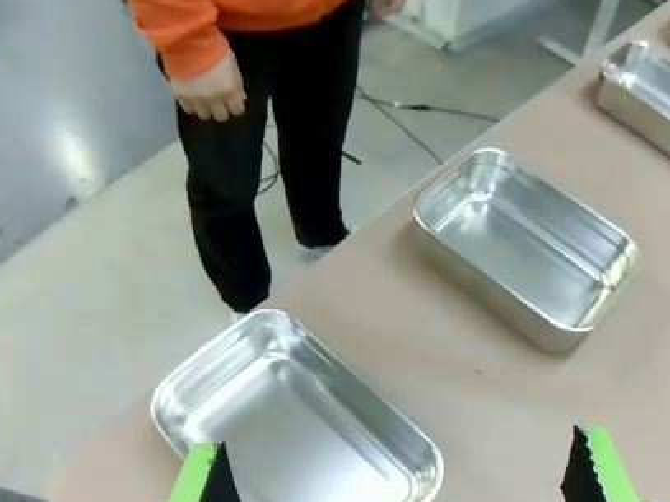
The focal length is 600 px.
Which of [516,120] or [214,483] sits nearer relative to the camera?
[214,483]

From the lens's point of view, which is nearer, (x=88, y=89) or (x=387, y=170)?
(x=387, y=170)

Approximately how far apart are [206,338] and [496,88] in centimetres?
140.1

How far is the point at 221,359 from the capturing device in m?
0.43

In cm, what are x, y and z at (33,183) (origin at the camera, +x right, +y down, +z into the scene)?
(-99.4, -23.4, 179.7)

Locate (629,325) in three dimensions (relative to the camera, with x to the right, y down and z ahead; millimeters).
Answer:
(268, 65, 495)

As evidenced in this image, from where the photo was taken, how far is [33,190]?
1.78m

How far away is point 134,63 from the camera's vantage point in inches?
86.13

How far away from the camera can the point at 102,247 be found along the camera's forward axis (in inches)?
64.77

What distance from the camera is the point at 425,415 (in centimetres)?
44.7

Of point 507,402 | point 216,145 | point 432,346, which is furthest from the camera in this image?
point 216,145

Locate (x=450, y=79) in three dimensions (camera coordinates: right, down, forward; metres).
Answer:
(0.423, -0.641, 2.138)

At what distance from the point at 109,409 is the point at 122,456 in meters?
1.04

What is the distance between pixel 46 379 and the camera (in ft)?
4.60

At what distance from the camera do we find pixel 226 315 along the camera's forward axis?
152.0 cm

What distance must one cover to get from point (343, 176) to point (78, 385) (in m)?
0.98

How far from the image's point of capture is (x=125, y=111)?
2010 millimetres

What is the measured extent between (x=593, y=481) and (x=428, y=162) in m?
1.81

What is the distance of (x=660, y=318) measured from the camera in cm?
50.0

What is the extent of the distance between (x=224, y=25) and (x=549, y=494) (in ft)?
2.27

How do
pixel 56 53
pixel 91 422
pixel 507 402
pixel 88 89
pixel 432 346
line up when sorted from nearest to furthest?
pixel 507 402, pixel 432 346, pixel 91 422, pixel 88 89, pixel 56 53

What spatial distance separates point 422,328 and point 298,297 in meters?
0.11

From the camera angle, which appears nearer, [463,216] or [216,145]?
[463,216]
